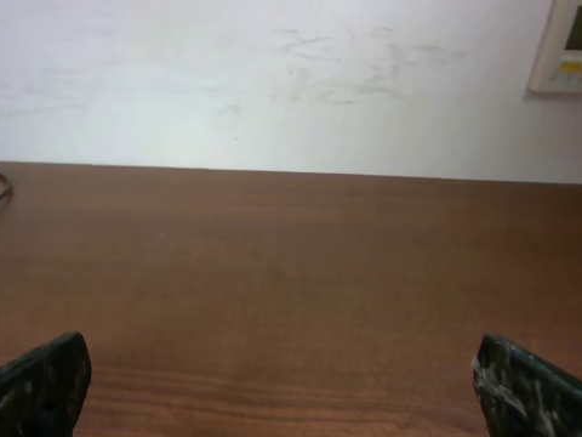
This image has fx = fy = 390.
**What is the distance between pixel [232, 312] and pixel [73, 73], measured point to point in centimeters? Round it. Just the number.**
45

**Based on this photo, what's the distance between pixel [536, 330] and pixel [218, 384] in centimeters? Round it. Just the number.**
28

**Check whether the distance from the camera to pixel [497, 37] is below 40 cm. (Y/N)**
N

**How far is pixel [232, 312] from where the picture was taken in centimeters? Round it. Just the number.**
35

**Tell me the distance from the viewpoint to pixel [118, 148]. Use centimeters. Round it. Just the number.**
62

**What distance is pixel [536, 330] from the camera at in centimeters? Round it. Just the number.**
35

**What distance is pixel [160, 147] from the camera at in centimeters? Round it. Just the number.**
61

